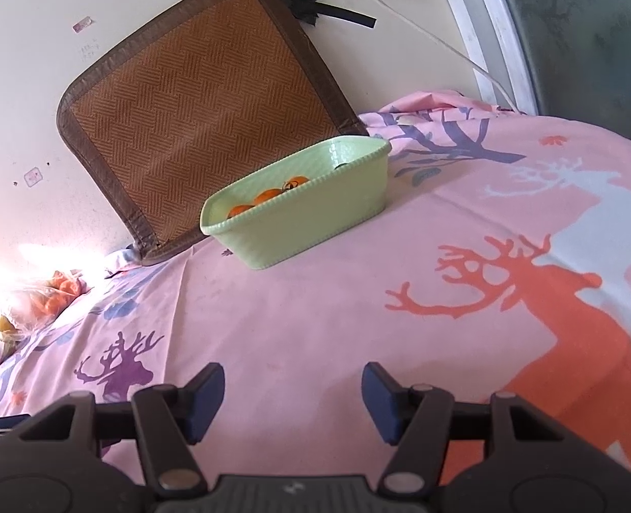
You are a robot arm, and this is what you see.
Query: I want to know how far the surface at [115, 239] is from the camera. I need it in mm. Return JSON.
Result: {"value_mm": 571}
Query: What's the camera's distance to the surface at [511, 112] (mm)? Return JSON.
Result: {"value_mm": 508}
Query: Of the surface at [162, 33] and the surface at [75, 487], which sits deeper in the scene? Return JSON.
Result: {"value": "surface at [162, 33]"}
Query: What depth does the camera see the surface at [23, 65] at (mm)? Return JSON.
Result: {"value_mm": 420}
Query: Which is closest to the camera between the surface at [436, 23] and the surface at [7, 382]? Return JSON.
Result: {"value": "surface at [7, 382]"}
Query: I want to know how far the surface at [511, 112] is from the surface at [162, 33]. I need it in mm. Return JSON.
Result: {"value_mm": 533}
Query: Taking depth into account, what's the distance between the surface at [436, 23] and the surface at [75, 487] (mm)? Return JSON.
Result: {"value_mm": 700}
